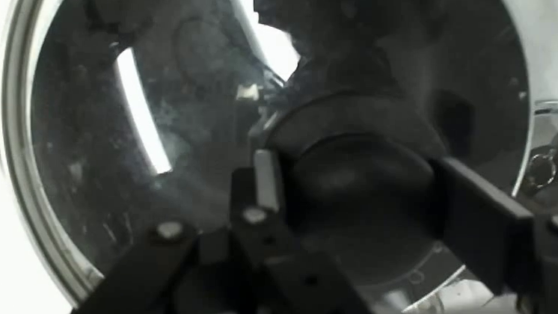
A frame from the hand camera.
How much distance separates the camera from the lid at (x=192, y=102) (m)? 0.200 m
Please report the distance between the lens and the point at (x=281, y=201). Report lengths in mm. 137 mm
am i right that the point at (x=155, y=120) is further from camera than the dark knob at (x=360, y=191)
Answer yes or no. Yes
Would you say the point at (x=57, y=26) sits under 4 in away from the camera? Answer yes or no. No
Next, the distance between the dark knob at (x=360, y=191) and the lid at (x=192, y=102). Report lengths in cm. 8.1 cm
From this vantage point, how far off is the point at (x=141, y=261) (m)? 0.107 m
